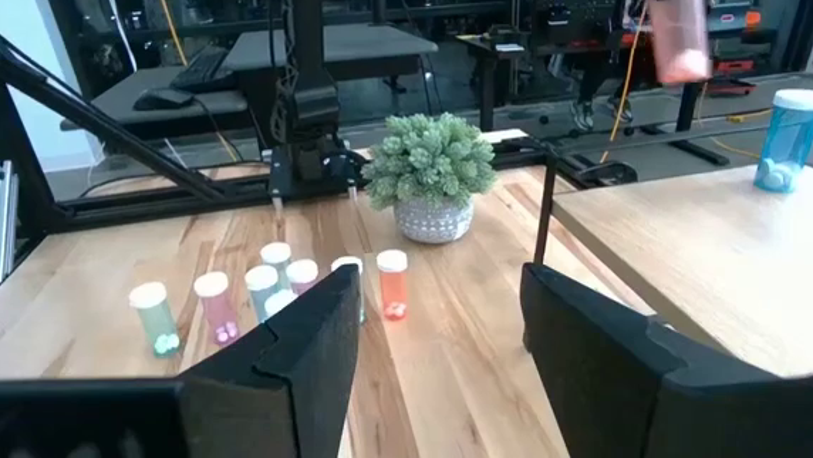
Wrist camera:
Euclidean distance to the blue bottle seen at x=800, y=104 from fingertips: 311 mm
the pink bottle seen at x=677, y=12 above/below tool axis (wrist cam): 66 mm up
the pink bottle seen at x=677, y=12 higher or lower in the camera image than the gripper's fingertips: Higher
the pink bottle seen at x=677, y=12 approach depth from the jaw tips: 197 mm
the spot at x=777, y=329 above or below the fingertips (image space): Below
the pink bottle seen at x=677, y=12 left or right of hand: Right
